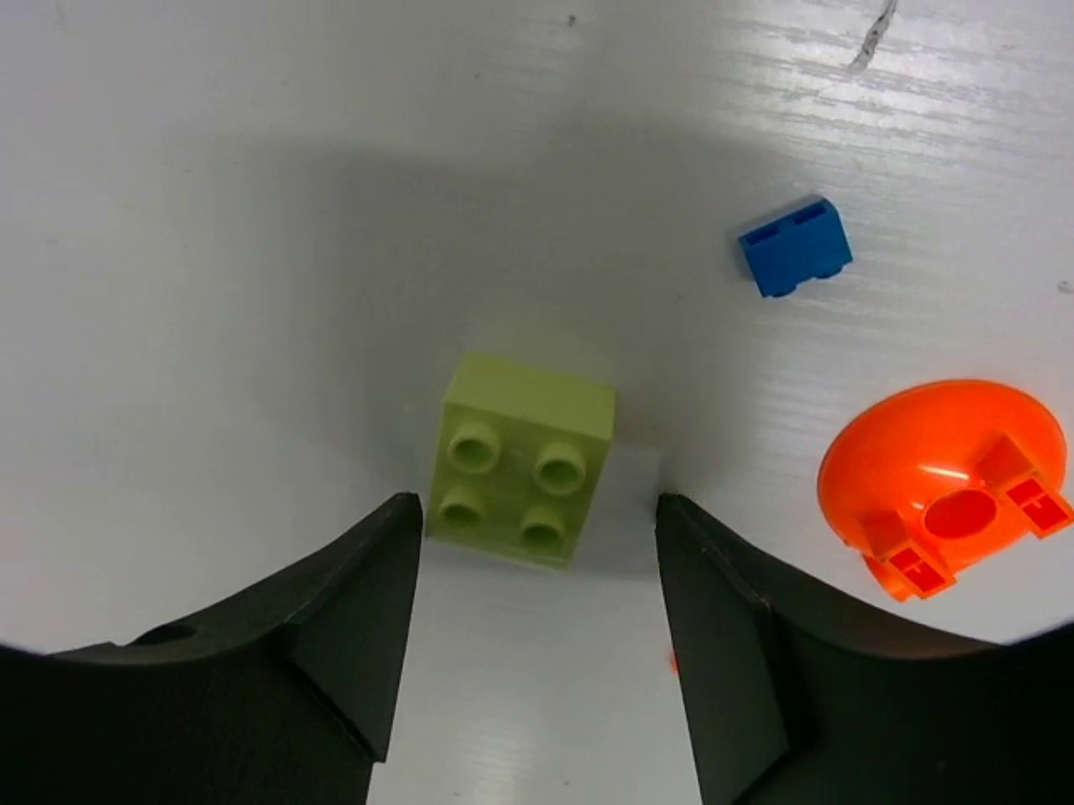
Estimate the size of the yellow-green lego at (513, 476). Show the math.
Physical size ≈ 3.9 cm
Edge pixels: (495, 552), (540, 370)
Apparent size = sqrt((540 - 495)^2 + (552 - 370)^2) = 187 px
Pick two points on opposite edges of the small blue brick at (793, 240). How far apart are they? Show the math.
Physical size ≈ 1.1 cm
Edge pixels: (782, 216), (810, 277)
Apparent size = sqrt((810 - 782)^2 + (277 - 216)^2) = 67 px
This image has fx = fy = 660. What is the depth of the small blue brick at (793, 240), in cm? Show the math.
Depth = focal length * physical size / apparent size = 660 * 1.1 / 67 = 10.8 cm
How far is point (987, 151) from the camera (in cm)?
10.4
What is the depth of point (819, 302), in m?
0.120
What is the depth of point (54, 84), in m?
0.115
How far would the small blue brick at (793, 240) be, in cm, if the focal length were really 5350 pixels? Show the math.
Depth = focal length * physical size / apparent size = 5350 * 1.1 / 67 = 87.8 cm
